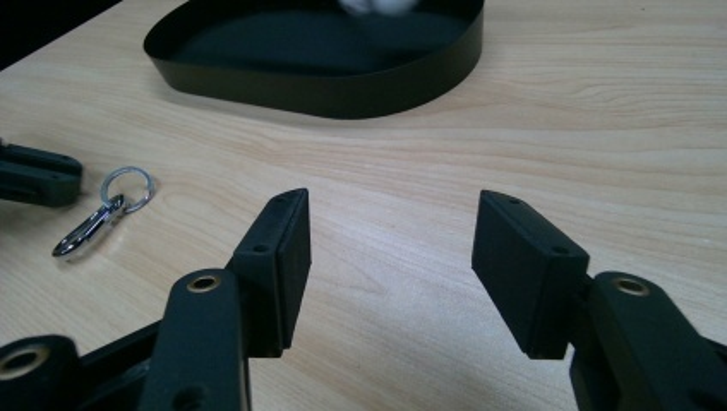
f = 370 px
<question>Say which is more distant from the camera: the spot at x=376, y=245 or the black oval tray seen at x=326, y=95. Use a full sentence.</question>
<answer>Comparing the black oval tray seen at x=326, y=95 and the spot at x=376, y=245, the more distant object is the black oval tray seen at x=326, y=95.</answer>
<question>If I'm looking through this camera, how far away is the spot at x=386, y=50? Use a full sentence.</question>
<answer>The depth at the spot at x=386, y=50 is 11.0 inches.</answer>
<question>Estimate the true distance between the black oval tray seen at x=326, y=95 and the spot at x=194, y=211. Use a full sentence.</question>
<answer>In the real scene, the black oval tray seen at x=326, y=95 and the spot at x=194, y=211 are separated by 4.1 inches, point to point.</answer>
<question>distance from camera to the spot at x=585, y=98? Use a full sentence.</question>
<answer>The estimated depth of the spot at x=585, y=98 from the camera is 8.0 inches.</answer>
<question>If I drew a straight line from the spot at x=585, y=98 to the spot at x=690, y=52, how long would it be? Use a full sentence.</question>
<answer>The actual distance between the spot at x=585, y=98 and the spot at x=690, y=52 is close to 2.7 inches.</answer>
<question>Given 20 inches, is the spot at x=453, y=36 nearer the camera than that? (yes/no)</question>
<answer>Yes.</answer>
<question>Depth to the spot at x=194, y=211, please. Use a full sentence.</question>
<answer>From where the picture was taken, the spot at x=194, y=211 is about 8.3 inches away.</answer>
<question>Now find how far the spot at x=376, y=245 is from the spot at x=120, y=19. Use a full sentence.</question>
<answer>A straight line from the spot at x=120, y=19 to the spot at x=376, y=245 would be 20.0 inches long.</answer>
